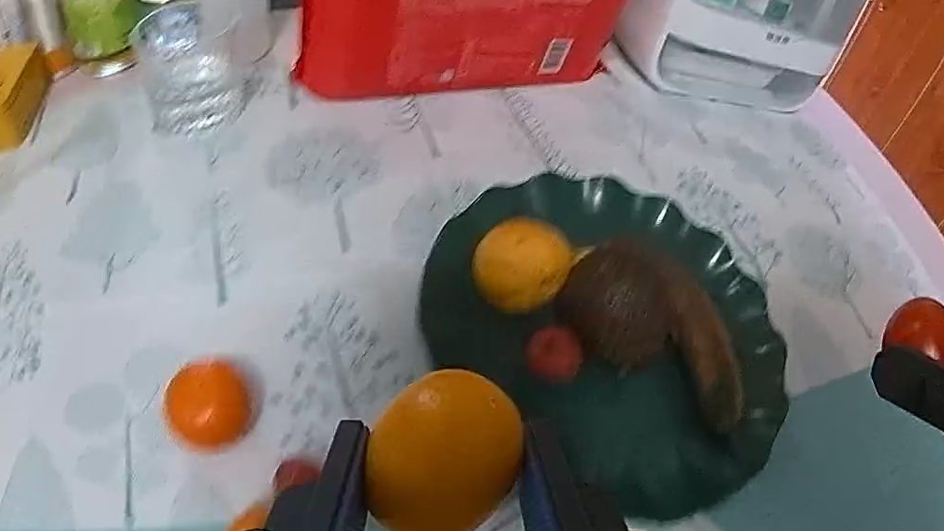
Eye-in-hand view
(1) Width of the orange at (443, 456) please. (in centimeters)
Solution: 3.6 centimeters
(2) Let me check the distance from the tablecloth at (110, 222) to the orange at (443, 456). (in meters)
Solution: 0.346 meters
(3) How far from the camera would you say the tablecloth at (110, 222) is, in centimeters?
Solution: 35.3 centimeters
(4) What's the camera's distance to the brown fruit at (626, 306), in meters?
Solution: 0.297 meters
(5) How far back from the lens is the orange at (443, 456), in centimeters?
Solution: 10.2 centimeters
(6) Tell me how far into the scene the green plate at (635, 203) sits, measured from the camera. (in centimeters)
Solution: 39.2 centimeters
